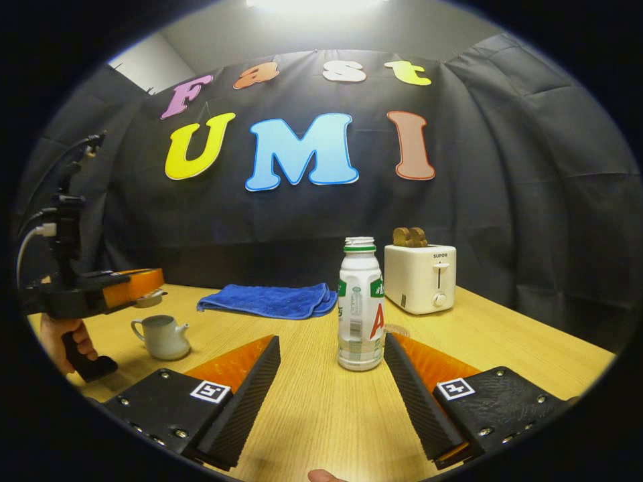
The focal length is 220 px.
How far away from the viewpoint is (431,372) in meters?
0.084

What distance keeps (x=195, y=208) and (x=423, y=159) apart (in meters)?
0.821

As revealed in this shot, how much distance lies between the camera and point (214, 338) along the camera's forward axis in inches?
12.98

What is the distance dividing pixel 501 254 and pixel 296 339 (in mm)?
751

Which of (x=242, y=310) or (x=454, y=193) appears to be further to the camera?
(x=454, y=193)

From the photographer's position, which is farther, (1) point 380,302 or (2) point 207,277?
(2) point 207,277

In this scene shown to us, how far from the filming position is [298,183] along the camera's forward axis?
63.5 cm

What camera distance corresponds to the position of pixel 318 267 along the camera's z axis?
0.649 m

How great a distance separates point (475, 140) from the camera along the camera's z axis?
589mm

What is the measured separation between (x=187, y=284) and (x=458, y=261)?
98.6 cm

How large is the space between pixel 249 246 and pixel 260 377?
1.949ft

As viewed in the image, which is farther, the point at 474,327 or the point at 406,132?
the point at 406,132

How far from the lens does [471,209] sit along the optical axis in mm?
599

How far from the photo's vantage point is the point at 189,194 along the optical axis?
25.82 inches

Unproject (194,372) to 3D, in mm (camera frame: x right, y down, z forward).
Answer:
(-72, 82, 81)

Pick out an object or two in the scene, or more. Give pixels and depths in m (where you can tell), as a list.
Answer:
- small pale teapot (163, 337): 0.214 m
- wooden table (315, 408)
- white toaster (420, 276): 0.402 m
- folded blue towel (268, 300): 0.491 m
- white plastic water bottle (360, 308)

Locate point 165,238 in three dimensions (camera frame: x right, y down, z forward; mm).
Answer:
(-609, -15, 671)

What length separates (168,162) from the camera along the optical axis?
0.658 meters
